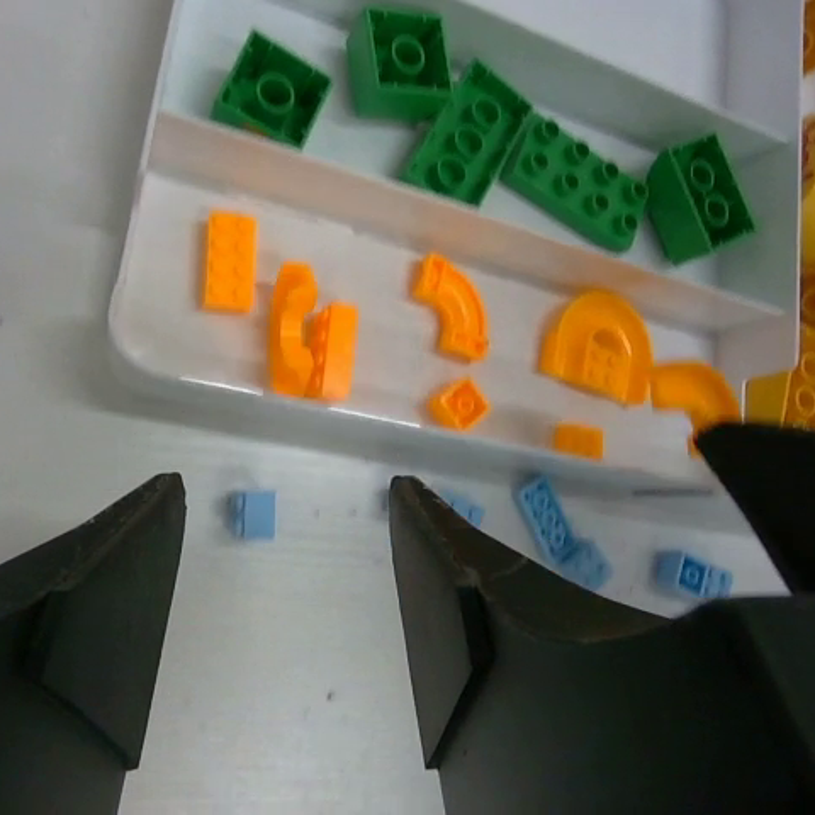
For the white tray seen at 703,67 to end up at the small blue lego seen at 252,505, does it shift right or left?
Left.
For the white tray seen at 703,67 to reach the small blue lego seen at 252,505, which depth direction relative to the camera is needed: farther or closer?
Closer.
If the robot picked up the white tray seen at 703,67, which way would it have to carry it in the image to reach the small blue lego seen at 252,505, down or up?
Down.
